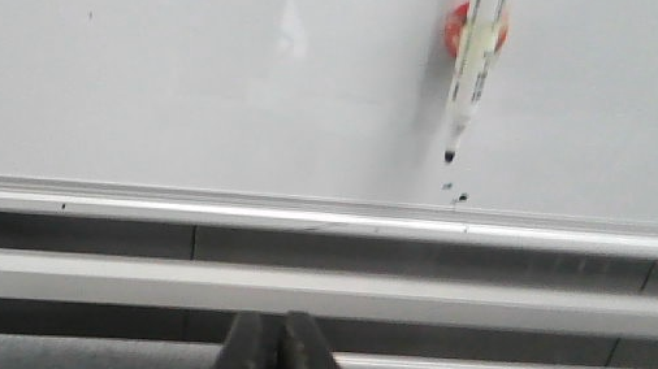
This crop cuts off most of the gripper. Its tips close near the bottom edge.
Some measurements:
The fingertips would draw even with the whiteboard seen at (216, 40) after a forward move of 206 mm.
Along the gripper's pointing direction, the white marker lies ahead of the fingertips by 187 mm.
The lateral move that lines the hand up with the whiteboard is 23 mm to the left.
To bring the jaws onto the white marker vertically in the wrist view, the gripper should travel 30 mm up.
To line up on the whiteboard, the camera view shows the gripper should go up.
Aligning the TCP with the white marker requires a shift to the right.
